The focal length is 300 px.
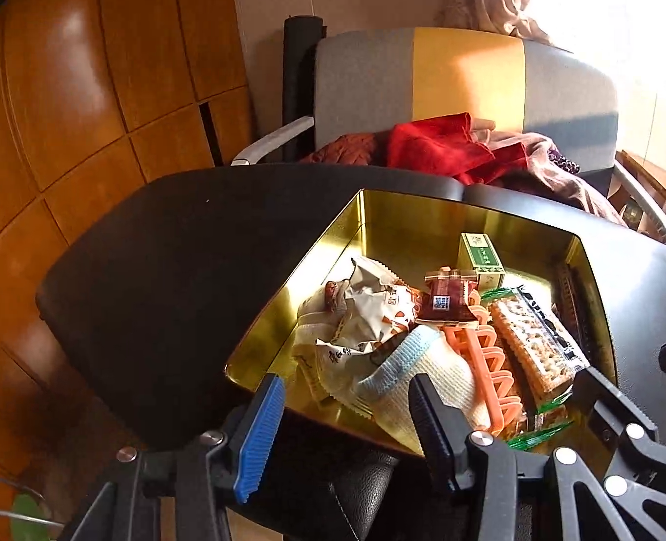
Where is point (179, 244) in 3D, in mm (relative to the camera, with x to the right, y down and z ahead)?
(-248, -47, 440)

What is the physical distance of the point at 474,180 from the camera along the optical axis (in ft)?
2.021

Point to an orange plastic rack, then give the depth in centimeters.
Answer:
[489, 364], 16.5 centimeters

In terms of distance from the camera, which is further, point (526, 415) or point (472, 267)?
point (472, 267)

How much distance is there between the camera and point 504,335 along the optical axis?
19.0 centimetres

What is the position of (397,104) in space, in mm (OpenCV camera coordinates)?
(210, -573, 904)

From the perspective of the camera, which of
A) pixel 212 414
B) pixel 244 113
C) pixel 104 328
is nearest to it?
pixel 212 414

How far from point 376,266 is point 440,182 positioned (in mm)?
348

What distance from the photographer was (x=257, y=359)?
221 mm

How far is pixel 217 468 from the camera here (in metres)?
0.064

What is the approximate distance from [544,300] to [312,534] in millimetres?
304

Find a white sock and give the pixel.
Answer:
[434,372]

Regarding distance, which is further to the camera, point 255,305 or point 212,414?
point 255,305

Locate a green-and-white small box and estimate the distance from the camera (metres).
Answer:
[482, 254], 0.264 metres

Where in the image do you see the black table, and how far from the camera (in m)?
[166, 262], 0.408 m

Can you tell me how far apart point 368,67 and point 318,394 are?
106.4 centimetres

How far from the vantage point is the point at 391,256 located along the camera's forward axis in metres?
0.333

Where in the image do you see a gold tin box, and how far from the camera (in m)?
(401, 213), 0.353 m

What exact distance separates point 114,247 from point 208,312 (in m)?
0.365

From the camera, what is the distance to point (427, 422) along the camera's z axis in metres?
0.083

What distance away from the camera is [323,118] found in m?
1.041

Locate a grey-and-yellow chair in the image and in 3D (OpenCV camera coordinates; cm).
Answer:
[450,81], at (37.0, -63.2, 79.1)

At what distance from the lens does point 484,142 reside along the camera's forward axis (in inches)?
27.20
